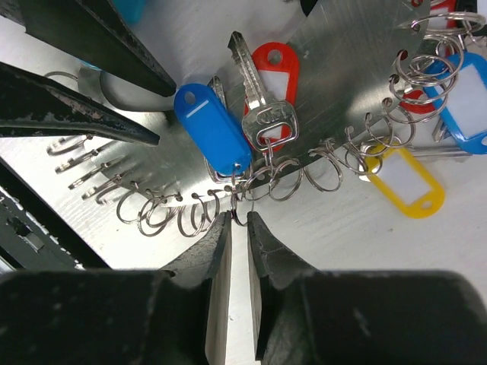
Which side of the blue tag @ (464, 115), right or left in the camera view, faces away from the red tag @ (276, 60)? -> Right
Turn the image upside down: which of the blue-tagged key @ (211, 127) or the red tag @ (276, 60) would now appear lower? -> The red tag
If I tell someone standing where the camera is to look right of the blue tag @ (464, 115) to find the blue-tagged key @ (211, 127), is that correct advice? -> No
